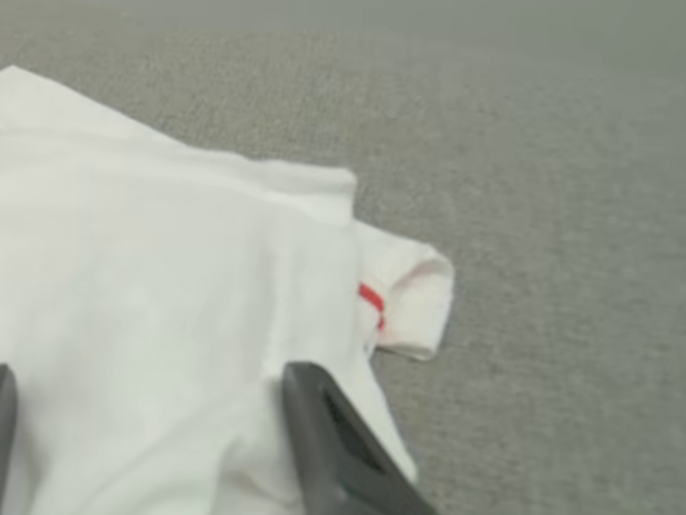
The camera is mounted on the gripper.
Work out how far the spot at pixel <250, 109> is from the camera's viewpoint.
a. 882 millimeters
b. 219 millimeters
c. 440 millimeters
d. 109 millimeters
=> b. 219 millimeters
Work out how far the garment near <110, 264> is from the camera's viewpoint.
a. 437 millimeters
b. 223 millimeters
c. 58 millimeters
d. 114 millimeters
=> d. 114 millimeters
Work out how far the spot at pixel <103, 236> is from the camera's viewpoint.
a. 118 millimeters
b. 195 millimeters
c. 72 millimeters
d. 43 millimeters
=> a. 118 millimeters
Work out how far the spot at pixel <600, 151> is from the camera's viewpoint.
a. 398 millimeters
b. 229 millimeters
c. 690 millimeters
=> b. 229 millimeters
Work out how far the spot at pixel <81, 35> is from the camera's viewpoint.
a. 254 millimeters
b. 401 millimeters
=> a. 254 millimeters
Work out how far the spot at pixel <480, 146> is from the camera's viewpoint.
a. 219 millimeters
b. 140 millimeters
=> a. 219 millimeters
